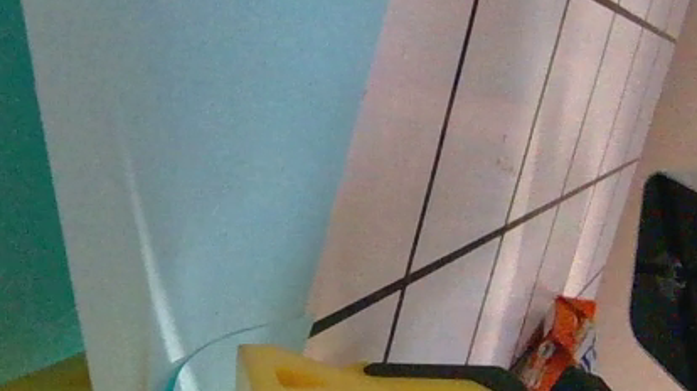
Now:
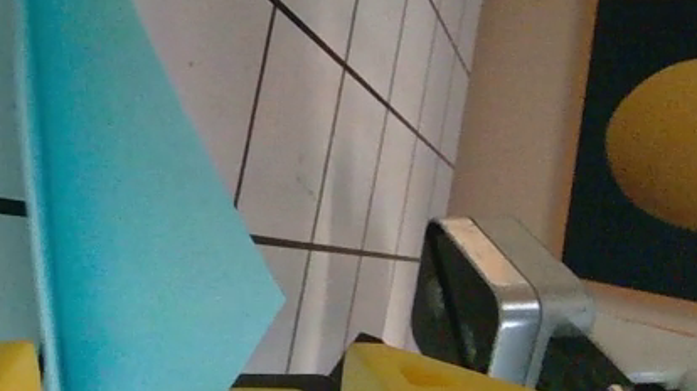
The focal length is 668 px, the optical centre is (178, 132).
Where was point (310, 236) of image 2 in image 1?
[505, 218]
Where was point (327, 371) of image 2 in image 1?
[506, 345]
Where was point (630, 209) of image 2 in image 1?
out of view
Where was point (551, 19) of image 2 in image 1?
out of view
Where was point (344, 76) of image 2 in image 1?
out of view
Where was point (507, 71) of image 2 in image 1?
out of view
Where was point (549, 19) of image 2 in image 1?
out of view
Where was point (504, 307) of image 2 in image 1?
out of view
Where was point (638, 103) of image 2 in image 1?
out of view
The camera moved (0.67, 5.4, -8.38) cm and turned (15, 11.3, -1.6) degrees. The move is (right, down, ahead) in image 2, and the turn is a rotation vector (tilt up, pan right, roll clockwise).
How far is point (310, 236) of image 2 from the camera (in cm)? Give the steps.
Same point in image 1: (505, 218)
Lens distortion: small
With the camera's turn undone = (505, 218) rotated by (-15, -11.3, 1.6) degrees = (365, 401)
Parallax in y = 401 - 236 = 165 px
Pixels from centre = 401 - 132 = 269 px
Depth = (focal length * move down - pixels from centre * move ahead) / parallax = (668 * 5.4 - 269 * (-8.38)) / 165 = (3607.2 - (-2254.22)) / 165 = 5861.42 / 165 = 35.5 cm
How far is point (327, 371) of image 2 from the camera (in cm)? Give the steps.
Same point in image 1: (506, 345)
Lens distortion: small
With the camera's turn undone = (506, 345) rotated by (-15, -11.3, 1.6) degrees = (376, 543)
Parallax in y = 543 - 371 = 172 px
Pixels from centre = 543 - 132 = 411 px
Depth = (focal length * move down - pixels from centre * move ahead) / parallax = (668 * 5.4 - 411 * (-8.38)) / 172 = (3607.2 - (-3444.18)) / 172 = 7051.38 / 172 = 41.0 cm
